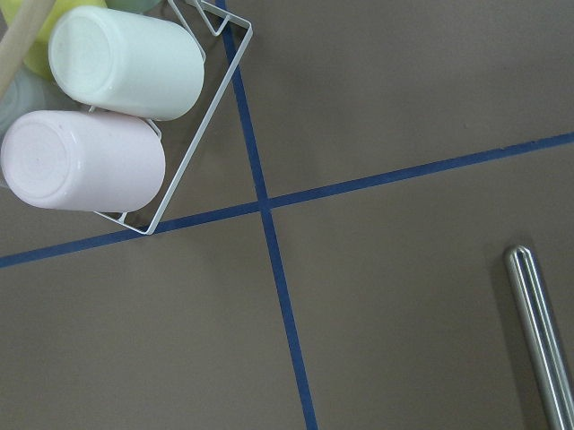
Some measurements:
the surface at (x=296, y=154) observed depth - 40.1 cm
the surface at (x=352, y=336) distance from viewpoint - 38.4 cm
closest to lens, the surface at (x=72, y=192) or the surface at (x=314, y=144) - The surface at (x=72, y=192)
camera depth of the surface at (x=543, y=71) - 40.5 cm
